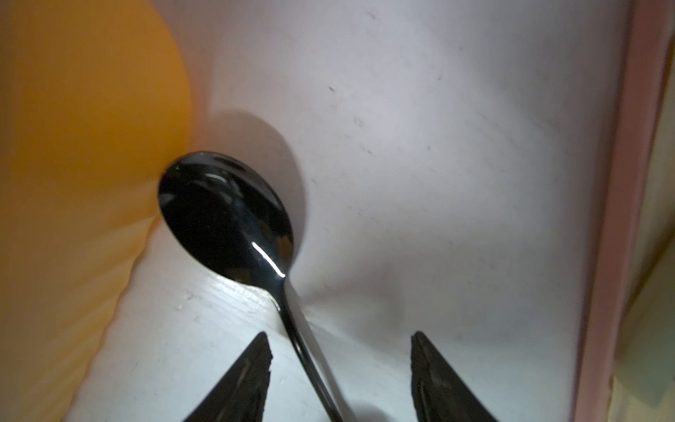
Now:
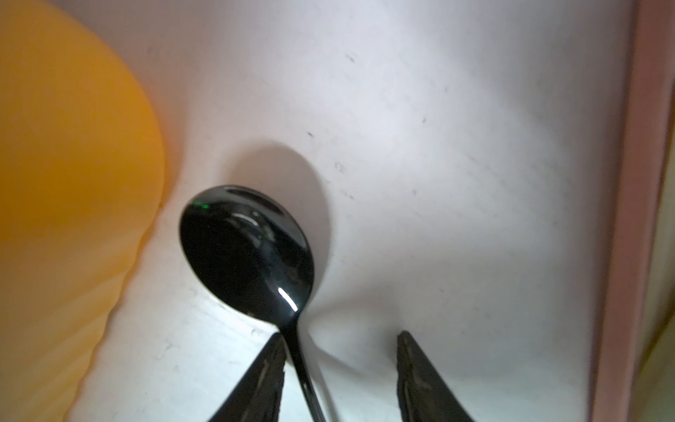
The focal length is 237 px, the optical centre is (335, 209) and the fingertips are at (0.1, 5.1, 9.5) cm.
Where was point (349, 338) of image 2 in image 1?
[346, 316]
